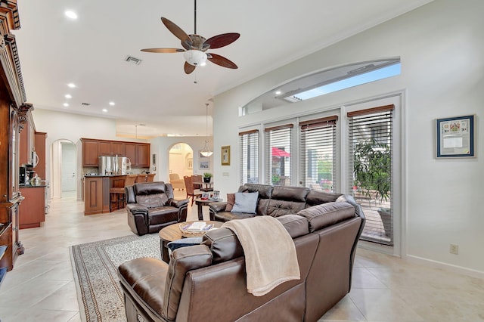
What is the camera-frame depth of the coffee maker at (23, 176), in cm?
466.4
